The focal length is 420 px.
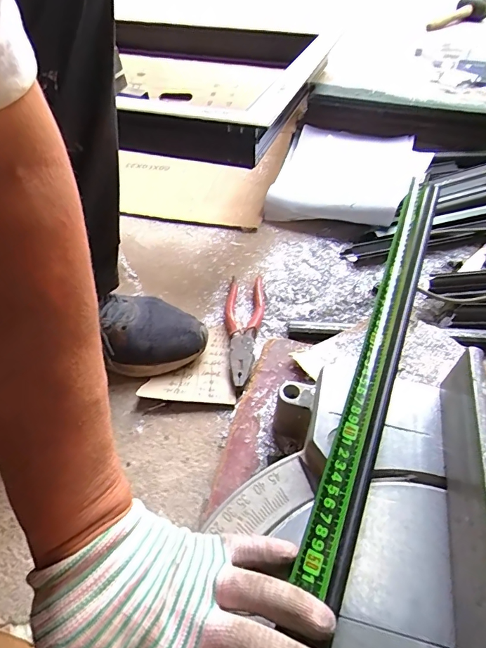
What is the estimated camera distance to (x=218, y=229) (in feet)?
2.356

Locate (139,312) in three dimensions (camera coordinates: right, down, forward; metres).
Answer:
(-0.129, -0.014, 0.523)

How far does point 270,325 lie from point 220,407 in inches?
5.75

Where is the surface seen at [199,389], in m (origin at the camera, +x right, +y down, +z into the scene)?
(-0.052, 0.079, 0.506)

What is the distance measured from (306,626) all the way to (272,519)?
98mm

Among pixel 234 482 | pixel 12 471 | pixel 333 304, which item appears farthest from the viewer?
pixel 333 304

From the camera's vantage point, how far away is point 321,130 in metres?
0.882

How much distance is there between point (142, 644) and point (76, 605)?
0.044 m

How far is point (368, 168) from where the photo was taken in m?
0.947

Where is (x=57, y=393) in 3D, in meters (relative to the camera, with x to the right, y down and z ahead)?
(-0.103, 0.039, 0.234)

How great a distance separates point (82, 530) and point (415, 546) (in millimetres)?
231

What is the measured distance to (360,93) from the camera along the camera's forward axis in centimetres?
86.9

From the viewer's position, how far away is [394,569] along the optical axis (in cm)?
29.5

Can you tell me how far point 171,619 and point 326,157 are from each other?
944 mm

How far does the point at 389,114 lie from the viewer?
0.880 meters

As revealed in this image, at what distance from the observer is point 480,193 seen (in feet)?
2.397

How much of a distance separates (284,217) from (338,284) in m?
0.168

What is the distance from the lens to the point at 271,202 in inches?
29.04

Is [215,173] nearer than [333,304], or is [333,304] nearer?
[333,304]

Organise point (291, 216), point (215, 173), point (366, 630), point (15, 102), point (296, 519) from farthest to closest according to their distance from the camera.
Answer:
point (215, 173)
point (291, 216)
point (296, 519)
point (366, 630)
point (15, 102)

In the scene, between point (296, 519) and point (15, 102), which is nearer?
point (15, 102)

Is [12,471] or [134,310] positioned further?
[134,310]

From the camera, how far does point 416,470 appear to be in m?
0.341
